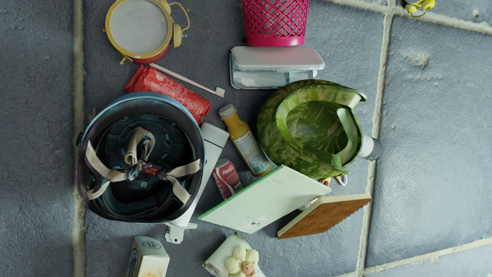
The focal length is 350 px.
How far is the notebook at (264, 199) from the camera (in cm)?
78.8
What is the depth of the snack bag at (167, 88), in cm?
72.4
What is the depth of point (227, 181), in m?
0.799
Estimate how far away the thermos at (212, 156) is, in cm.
78.0
